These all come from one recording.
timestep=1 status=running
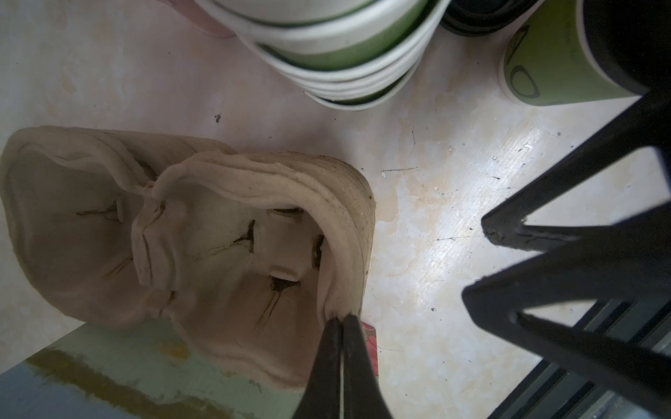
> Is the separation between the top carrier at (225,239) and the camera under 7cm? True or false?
False.
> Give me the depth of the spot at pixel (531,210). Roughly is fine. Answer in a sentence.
That's 11cm.
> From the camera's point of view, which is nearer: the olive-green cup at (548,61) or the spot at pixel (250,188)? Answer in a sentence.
The spot at pixel (250,188) is nearer.
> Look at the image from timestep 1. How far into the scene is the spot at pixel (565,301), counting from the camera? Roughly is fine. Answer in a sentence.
I'd say 6cm.
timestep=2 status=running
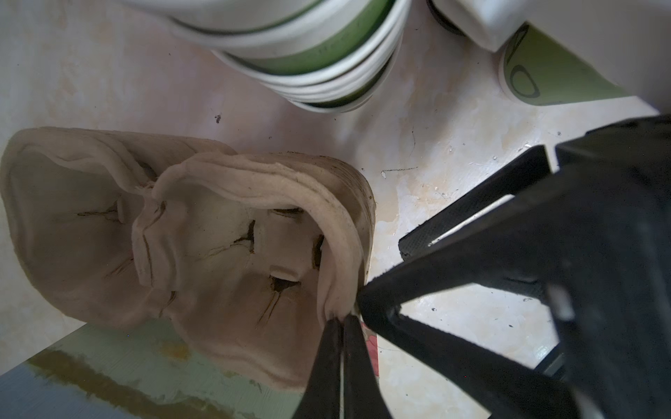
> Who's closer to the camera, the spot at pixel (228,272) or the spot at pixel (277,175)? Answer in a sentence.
That's the spot at pixel (277,175).
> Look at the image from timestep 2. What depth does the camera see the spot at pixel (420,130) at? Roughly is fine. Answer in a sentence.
I'd say 22cm.
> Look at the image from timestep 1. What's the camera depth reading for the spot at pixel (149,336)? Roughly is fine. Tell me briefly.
About 16cm.
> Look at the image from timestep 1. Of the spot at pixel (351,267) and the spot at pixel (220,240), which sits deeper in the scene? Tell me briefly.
The spot at pixel (220,240), I'd say.
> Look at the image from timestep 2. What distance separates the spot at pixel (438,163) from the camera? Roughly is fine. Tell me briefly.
Roughly 22cm from the viewpoint.
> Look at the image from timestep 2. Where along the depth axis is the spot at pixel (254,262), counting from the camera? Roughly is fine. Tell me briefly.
Looks like 17cm.
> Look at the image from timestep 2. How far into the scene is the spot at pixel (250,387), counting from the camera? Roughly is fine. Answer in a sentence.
The depth is 16cm.
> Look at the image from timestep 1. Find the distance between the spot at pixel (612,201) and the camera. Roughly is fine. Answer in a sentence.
I'd say 21cm.
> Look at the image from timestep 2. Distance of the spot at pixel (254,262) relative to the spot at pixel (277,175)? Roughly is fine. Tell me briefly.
About 10cm apart.
